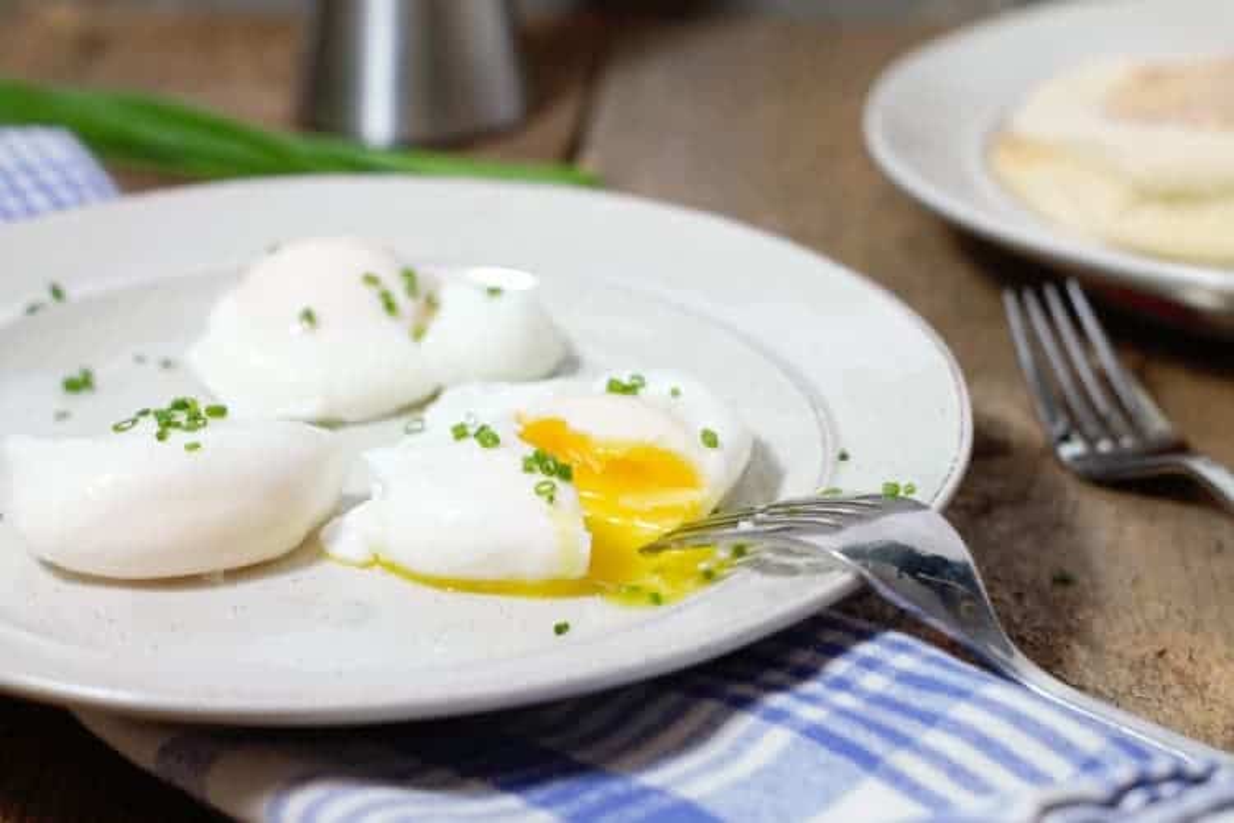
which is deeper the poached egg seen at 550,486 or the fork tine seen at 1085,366 The farther one is the fork tine.
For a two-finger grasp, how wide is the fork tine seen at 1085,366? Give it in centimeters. The fork tine seen at 1085,366: about 0.4 centimeters.
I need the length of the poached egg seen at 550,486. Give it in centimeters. It's 9.0 centimeters long.
